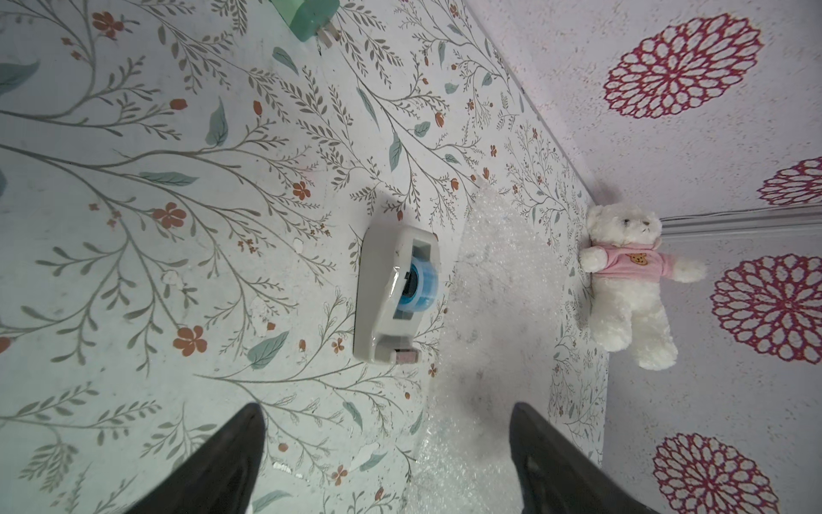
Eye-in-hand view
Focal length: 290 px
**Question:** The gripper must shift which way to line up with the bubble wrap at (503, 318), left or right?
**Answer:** right

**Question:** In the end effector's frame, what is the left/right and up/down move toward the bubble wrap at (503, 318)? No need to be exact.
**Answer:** Go 0.15 metres right and 0.16 metres down.

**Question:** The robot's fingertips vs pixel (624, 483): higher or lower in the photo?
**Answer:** In the photo, the robot's fingertips appear higher than pixel (624, 483).

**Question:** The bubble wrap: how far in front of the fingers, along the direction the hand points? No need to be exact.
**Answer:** Estimated 0.25 metres.

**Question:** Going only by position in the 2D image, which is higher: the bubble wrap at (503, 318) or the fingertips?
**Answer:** The bubble wrap at (503, 318) is higher in the 2D image.

